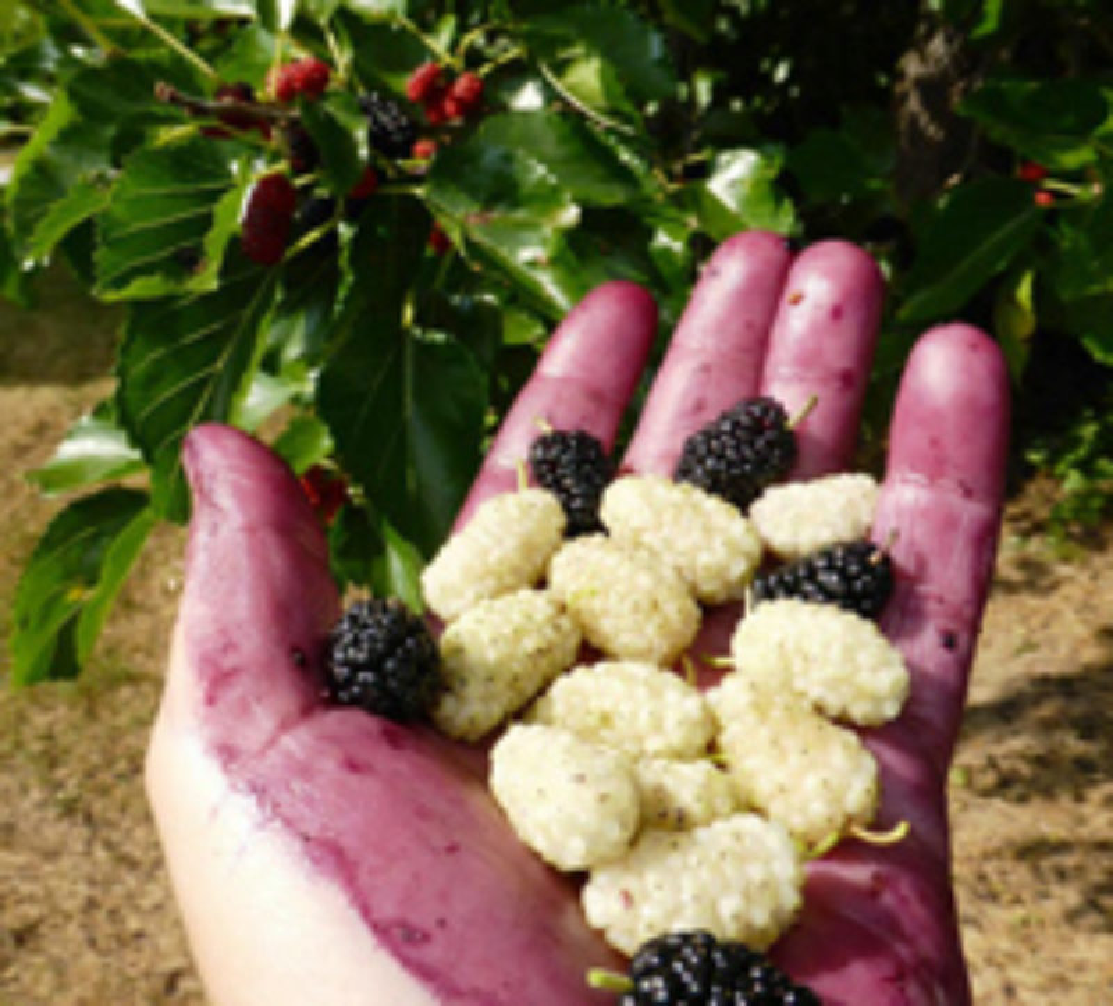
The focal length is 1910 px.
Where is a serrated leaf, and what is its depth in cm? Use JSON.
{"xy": [189, 366], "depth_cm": 42.8}
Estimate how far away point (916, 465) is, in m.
0.462
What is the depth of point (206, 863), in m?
0.360
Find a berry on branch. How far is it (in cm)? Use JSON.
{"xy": [269, 219], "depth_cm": 41.6}
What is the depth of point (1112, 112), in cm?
46.5
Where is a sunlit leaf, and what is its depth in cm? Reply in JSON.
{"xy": [75, 582], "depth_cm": 49.1}
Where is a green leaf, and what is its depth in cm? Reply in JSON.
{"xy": [401, 386], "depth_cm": 44.0}
